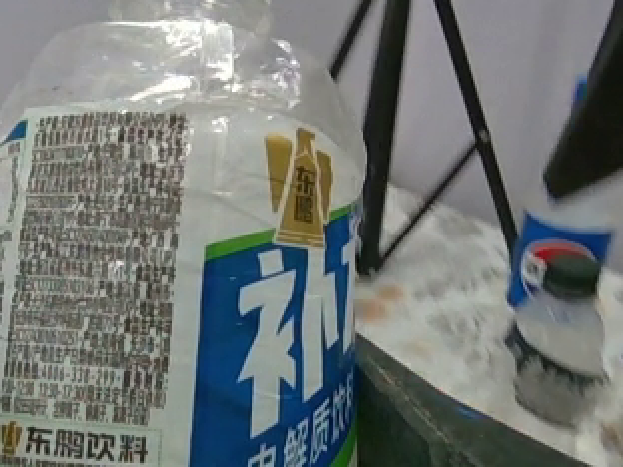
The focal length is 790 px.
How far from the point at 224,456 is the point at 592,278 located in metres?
0.412

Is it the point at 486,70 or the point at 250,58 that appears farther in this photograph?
the point at 486,70

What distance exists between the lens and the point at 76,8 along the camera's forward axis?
688 millimetres

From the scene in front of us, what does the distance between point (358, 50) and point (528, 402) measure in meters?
0.499

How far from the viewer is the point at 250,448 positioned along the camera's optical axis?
107 mm

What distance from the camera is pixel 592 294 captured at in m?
0.486

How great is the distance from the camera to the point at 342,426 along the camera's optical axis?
0.390 feet

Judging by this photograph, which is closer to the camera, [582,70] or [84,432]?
[84,432]

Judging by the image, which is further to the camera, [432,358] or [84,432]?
[432,358]

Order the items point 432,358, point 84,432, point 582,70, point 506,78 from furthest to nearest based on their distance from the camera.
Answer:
1. point 506,78
2. point 582,70
3. point 432,358
4. point 84,432

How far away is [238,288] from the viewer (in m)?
0.108

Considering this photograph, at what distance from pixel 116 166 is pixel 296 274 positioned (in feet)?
0.098

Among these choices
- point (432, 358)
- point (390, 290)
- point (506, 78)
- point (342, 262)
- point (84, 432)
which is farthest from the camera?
point (506, 78)

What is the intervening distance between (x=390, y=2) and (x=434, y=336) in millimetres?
276

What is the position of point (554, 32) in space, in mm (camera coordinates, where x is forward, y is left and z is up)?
(846, -240, 202)

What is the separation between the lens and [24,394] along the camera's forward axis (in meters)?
0.103

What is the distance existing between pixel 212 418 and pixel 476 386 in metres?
0.553

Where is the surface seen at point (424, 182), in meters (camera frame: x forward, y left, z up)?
(1.016, -0.136, 0.063)

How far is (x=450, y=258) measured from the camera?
2.702 ft

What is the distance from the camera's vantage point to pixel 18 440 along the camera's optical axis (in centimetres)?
10.2

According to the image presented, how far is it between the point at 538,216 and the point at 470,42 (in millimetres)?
391

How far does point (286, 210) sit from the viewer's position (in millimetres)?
113

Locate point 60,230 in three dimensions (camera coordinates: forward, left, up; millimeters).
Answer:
(106, 35, 0)
